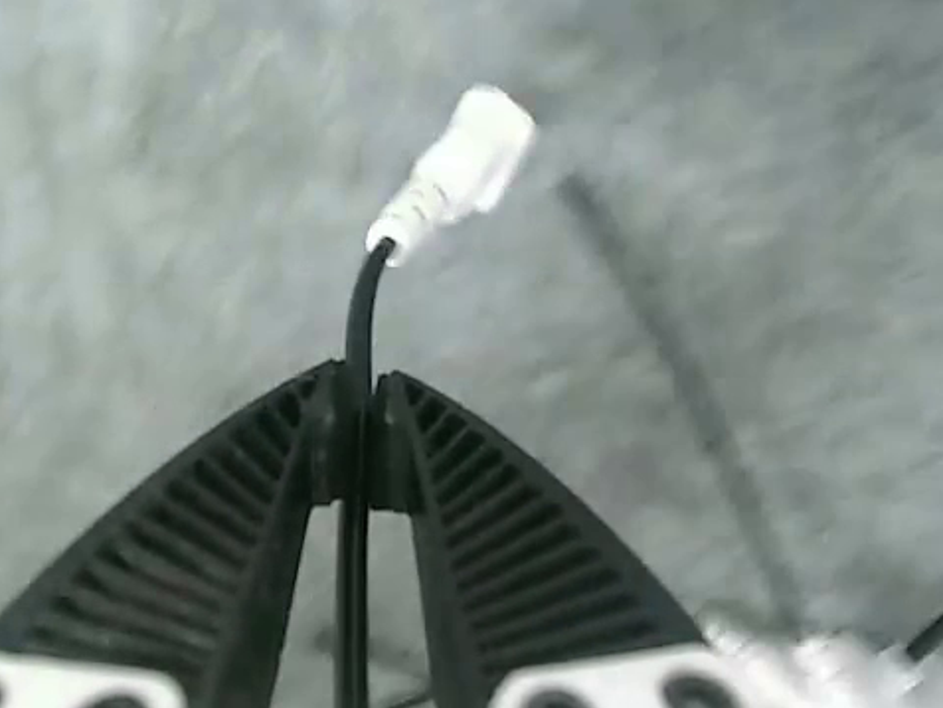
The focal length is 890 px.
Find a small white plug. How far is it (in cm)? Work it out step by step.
Position in the image: (469, 167)
Edge pixels: (419, 158), (490, 208)
Apparent size = √((490 − 419)² + (208 − 158)²) = 87 px
Physical size ≈ 2.1 cm
Depth = focal length × physical size / apparent size = 890 × 2.1 / 87 = 21.5 cm
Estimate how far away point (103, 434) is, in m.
0.23
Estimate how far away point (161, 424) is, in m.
0.23
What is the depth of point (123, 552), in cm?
9.0
